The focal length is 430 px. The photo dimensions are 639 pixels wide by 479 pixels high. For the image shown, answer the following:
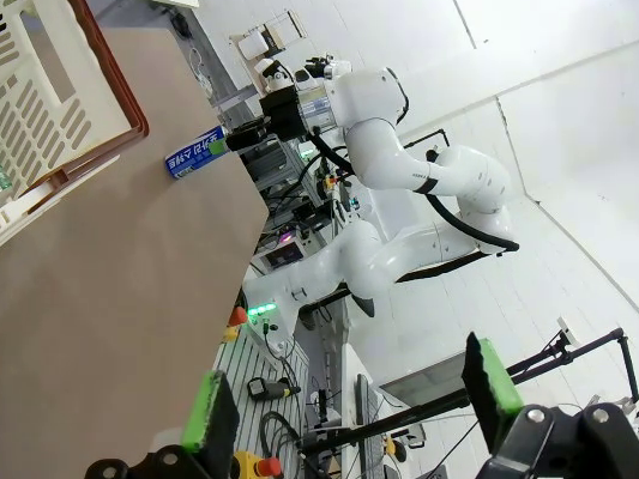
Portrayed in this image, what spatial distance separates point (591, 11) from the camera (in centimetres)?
342.2

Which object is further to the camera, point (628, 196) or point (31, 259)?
point (628, 196)

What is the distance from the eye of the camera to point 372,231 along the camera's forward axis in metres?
1.11

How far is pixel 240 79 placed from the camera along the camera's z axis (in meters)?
4.40

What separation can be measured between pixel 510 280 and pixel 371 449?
114.55 inches

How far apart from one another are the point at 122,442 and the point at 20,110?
14.33 inches

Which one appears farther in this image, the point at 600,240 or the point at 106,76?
the point at 600,240

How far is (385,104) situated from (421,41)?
381.5cm

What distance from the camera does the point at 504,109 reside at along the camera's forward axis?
4.18 metres

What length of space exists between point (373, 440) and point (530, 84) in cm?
407.5

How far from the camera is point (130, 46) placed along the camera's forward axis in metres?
0.79

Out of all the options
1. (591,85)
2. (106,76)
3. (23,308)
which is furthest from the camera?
(591,85)

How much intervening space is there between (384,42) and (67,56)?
13.878 ft

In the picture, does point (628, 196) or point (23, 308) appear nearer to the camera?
point (23, 308)

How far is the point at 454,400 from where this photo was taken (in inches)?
32.04

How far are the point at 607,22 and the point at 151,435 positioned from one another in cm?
503.8

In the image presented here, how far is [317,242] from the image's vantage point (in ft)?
10.67

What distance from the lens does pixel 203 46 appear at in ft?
13.40

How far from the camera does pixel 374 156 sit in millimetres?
724

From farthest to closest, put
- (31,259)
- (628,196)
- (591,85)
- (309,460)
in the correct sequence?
(591,85) → (628,196) → (309,460) → (31,259)

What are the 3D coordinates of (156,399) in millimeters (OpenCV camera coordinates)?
(-208, 203, 503)

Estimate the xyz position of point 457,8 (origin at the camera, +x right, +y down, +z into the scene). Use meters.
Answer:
(1.343, -2.278, 3.732)

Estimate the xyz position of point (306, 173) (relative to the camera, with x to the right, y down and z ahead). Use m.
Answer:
(-0.081, -0.406, 2.640)
